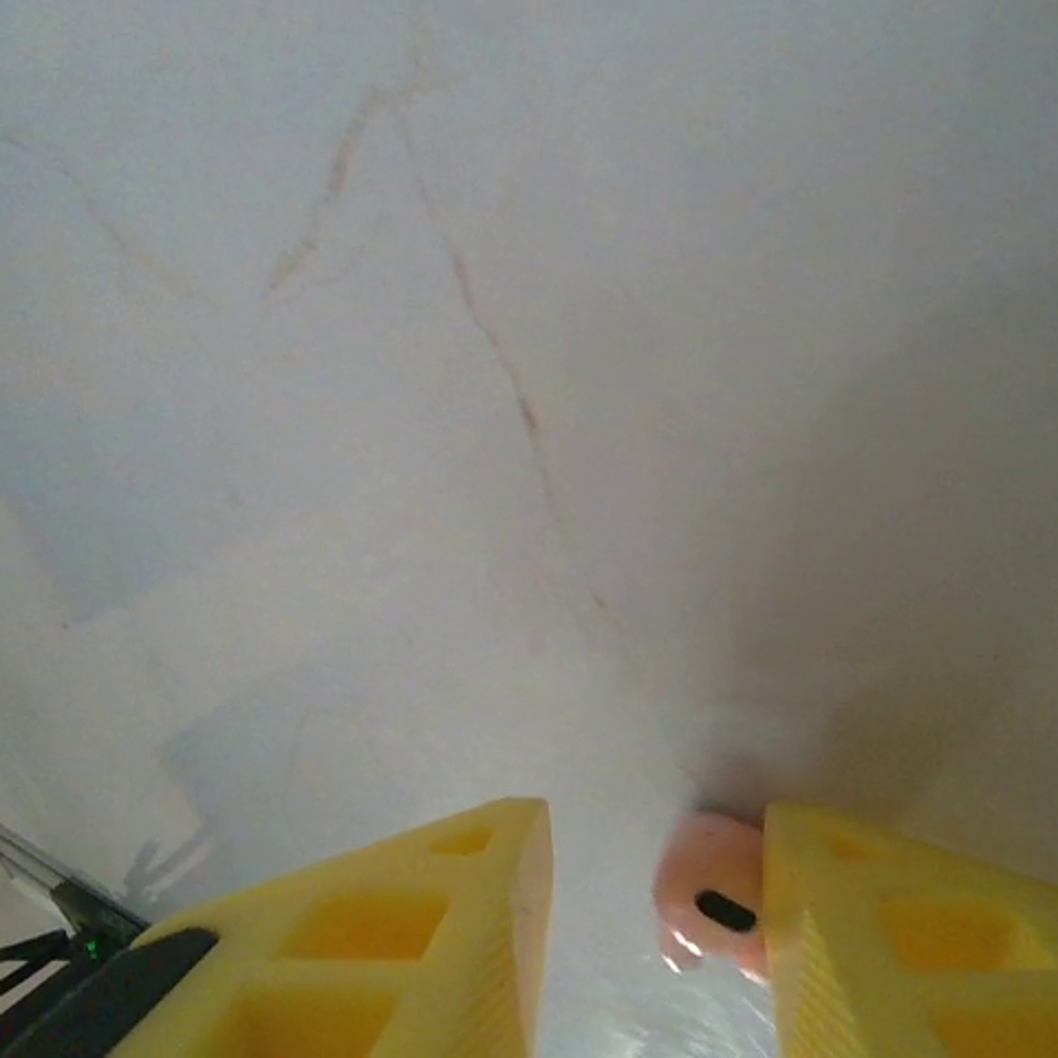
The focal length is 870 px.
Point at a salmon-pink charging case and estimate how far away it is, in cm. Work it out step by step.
Location: (710, 865)
Opposite edges: (707, 814), (710, 955)
Size in pixels = √((710 − 707)² + (955 − 814)²) = 141 px
Actual size ≈ 1.5 cm
Depth = focal length × actual size / size in pixels = 870 × 1.5 / 141 = 9.3 cm
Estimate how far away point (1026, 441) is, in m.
0.065
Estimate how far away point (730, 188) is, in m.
0.069
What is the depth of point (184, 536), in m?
0.166
